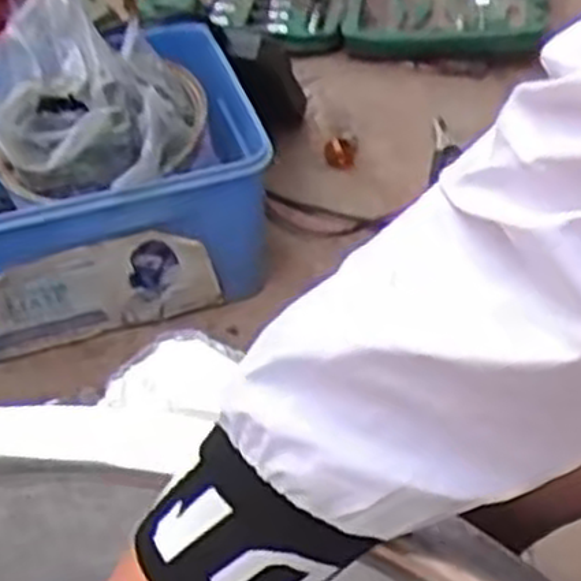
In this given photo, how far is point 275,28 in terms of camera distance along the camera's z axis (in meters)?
0.923

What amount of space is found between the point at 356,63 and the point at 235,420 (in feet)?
2.124

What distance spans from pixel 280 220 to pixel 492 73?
0.290 m

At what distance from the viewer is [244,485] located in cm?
33.6

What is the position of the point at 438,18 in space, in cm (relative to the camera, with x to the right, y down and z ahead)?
(14.2, -26.0, 96.9)

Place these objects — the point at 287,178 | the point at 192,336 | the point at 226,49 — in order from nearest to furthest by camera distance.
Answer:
the point at 192,336, the point at 226,49, the point at 287,178

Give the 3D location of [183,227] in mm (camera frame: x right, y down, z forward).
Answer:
(-69, -41, 660)

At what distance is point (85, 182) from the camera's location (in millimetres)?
657

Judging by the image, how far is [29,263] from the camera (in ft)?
2.062

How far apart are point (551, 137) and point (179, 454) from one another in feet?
0.830

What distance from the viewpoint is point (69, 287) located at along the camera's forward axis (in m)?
0.659

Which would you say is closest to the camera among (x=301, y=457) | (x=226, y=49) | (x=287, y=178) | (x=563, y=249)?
(x=563, y=249)

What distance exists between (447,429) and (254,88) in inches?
20.69

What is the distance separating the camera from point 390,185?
881mm

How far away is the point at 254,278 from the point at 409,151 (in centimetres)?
21.5

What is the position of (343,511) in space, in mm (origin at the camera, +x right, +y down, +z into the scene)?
(17, 72, 321)

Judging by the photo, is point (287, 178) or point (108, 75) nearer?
point (108, 75)

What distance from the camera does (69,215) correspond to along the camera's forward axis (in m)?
0.613

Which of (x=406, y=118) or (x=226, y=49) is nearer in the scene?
(x=226, y=49)

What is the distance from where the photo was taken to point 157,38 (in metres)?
0.695

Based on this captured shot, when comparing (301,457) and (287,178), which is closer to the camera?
(301,457)

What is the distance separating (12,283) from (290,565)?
0.354 meters

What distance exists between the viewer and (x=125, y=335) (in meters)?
0.701
